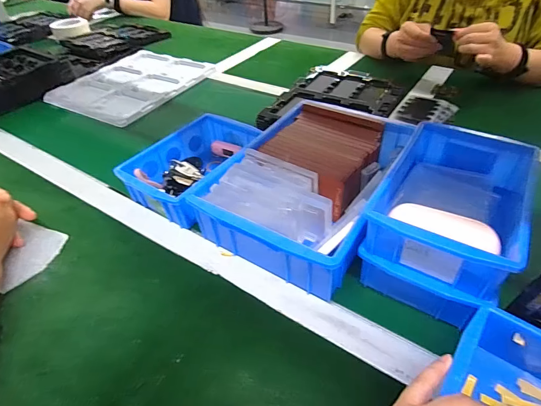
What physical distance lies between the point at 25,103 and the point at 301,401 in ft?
2.94

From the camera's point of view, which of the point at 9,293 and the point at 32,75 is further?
the point at 32,75

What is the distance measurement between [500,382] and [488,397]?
0.02m

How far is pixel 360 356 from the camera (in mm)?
330

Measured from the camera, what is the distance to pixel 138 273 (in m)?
0.43

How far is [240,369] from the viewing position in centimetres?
33.1

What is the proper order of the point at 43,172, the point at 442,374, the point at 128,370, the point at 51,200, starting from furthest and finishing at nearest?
1. the point at 43,172
2. the point at 51,200
3. the point at 128,370
4. the point at 442,374

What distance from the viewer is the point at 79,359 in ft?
1.15

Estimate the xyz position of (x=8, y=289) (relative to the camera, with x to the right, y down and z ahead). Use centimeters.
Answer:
(-32.0, 10.5, 42.6)

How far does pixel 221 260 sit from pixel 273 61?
67.0 cm

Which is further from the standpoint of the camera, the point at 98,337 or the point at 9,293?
the point at 9,293

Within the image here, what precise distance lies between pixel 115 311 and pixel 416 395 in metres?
0.32

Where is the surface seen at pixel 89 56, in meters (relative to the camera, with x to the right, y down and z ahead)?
(-0.526, -0.426, 1.004)

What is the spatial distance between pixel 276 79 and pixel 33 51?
644mm

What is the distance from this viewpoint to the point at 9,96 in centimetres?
80.5

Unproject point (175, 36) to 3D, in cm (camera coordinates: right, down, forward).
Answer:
(-31.3, -55.2, 113.6)

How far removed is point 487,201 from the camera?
0.38m

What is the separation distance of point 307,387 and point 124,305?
8.87 inches

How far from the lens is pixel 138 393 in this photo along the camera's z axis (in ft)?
1.06

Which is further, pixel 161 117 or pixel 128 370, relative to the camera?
pixel 161 117

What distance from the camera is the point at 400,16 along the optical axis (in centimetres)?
86.4

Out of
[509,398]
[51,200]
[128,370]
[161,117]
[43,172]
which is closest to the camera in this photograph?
[509,398]

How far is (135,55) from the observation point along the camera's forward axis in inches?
39.11
